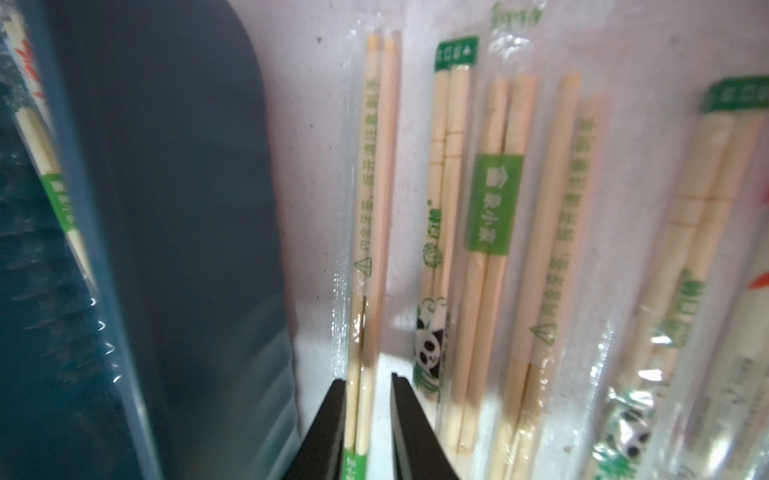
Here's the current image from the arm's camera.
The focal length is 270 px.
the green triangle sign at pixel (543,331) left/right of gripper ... Right
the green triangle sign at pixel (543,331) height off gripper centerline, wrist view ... Up: 27 millimetres
